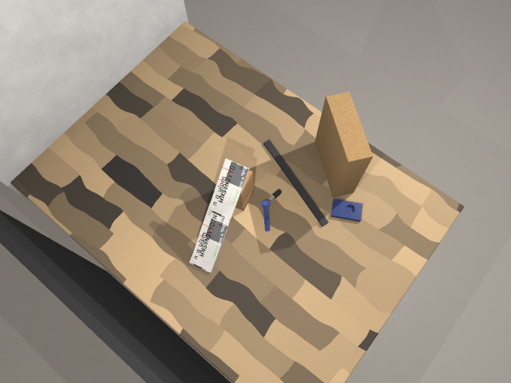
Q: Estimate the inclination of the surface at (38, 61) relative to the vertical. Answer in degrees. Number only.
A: 0
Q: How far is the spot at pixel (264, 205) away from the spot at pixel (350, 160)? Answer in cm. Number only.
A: 24.5
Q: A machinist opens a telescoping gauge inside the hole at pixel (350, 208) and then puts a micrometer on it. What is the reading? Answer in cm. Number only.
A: 2.0
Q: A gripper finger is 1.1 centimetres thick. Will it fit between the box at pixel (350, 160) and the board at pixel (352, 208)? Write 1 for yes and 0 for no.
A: 0
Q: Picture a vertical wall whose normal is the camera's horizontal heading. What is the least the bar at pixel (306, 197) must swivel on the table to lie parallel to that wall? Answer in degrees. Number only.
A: 58
